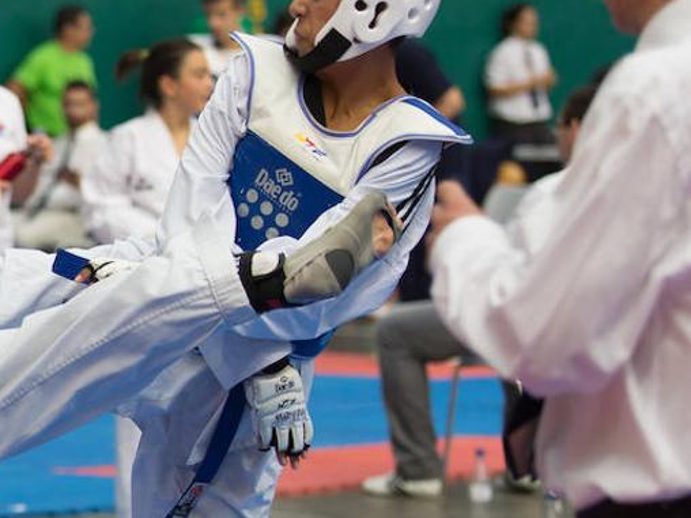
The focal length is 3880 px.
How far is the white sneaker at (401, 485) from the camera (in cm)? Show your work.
Edge pixels: (362, 482), (443, 487)
Actual size parallel to the image plane ≈ 36.5 cm
Size in the image = √((443 - 362)² + (487 - 482)²) = 81 px
Distance = focal length × actual size / size in the image = 3880 × 36.5 / 81 = 1748.4 cm
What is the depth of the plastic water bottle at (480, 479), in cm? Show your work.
Edge pixels: (480, 448), (480, 504)
Actual size parallel to the image plane ≈ 25.2 cm
Size in the image = 504 - 448 = 56 px
Distance = focal length × actual size / size in the image = 3880 × 25.2 / 56 = 1746.0 cm
